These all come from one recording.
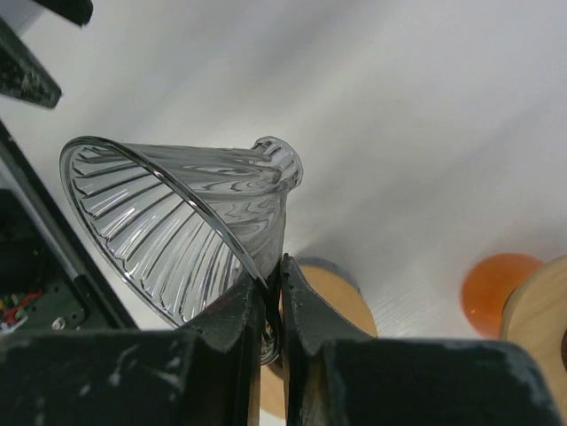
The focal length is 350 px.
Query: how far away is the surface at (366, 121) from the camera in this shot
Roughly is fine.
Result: 0.36 m
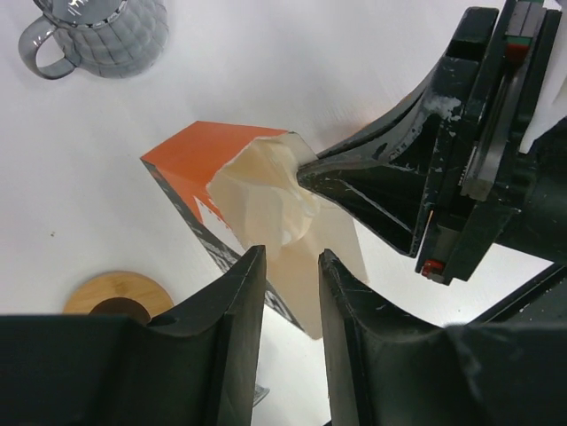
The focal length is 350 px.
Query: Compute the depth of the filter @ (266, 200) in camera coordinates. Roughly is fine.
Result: 0.20 m
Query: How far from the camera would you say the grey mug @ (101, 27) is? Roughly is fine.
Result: 0.28 m
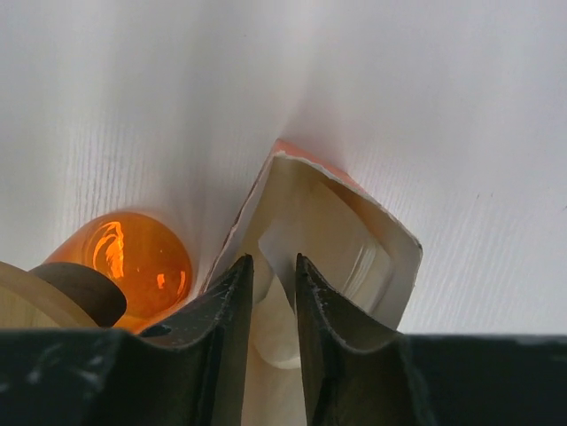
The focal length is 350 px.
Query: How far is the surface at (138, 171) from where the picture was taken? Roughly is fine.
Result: 0.23 m
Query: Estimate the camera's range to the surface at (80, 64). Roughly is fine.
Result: 0.22 m
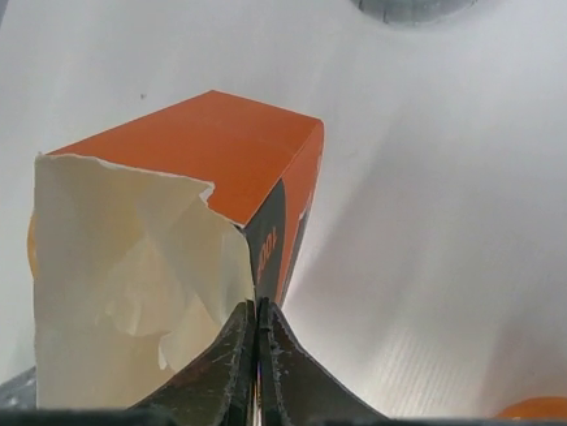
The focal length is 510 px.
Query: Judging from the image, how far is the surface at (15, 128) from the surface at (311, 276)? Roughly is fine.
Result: 0.31 m
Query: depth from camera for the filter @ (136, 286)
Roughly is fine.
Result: 0.15 m
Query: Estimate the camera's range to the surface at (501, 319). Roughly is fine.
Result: 0.30 m
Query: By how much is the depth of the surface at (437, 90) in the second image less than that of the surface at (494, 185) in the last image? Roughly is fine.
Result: 0.21 m
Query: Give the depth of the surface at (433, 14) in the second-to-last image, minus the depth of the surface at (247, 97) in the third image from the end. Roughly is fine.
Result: -0.18 m
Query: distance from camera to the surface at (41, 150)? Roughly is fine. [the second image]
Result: 0.36 m
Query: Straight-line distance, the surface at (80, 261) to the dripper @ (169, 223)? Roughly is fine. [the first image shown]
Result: 0.32 m
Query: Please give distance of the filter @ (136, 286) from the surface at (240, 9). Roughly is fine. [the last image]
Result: 0.29 m
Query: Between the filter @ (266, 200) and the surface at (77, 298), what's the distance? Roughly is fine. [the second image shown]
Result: 0.29 m
